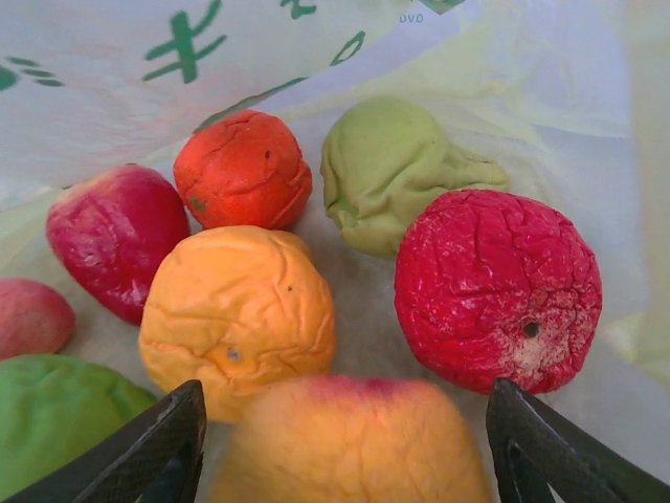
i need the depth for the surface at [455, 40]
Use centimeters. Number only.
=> 30.9
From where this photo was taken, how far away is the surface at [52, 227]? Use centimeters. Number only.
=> 17.5
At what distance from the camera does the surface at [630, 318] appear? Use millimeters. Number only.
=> 161
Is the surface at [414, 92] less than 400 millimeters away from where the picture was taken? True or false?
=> true
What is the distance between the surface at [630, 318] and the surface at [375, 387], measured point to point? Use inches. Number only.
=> 5.2
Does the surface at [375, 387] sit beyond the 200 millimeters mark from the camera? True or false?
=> false
